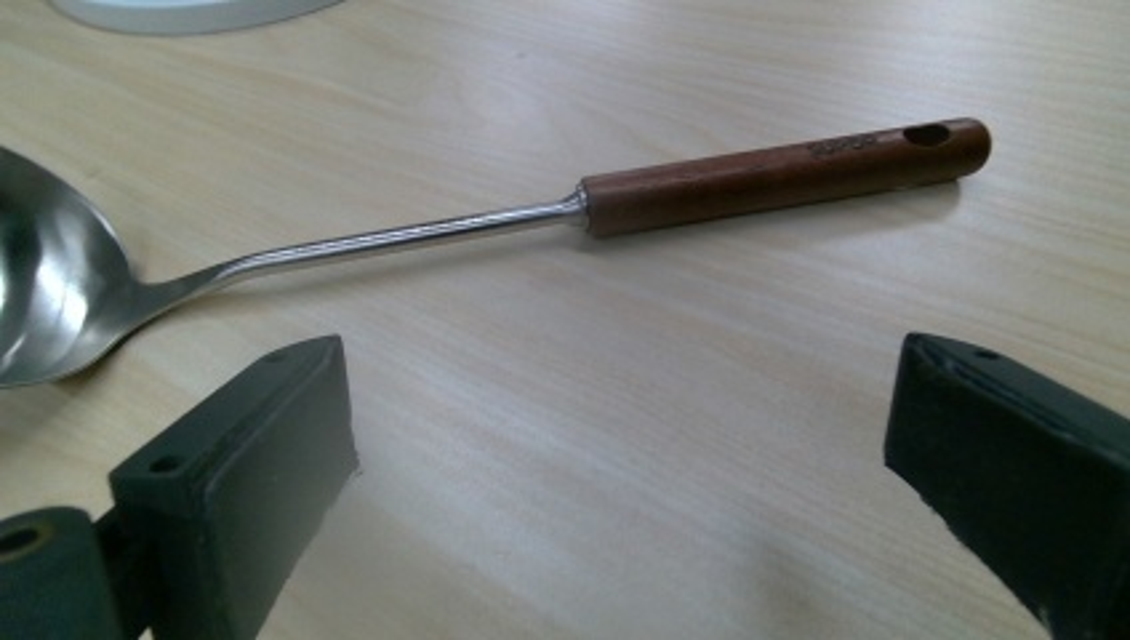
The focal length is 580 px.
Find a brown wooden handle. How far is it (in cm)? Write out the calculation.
Location: (814, 172)
Edge pixels: (588, 208), (990, 142)
Size in pixels = √((990 - 588)² + (208 - 142)²) = 407 px
Real size ≈ 12.3 cm
Distance = focal length × real size / size in pixels = 580 × 12.3 / 407 = 17.5 cm
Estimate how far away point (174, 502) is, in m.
0.055
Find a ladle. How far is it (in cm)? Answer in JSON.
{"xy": [75, 302], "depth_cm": 15.9}
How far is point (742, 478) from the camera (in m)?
0.130
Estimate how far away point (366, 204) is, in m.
0.186
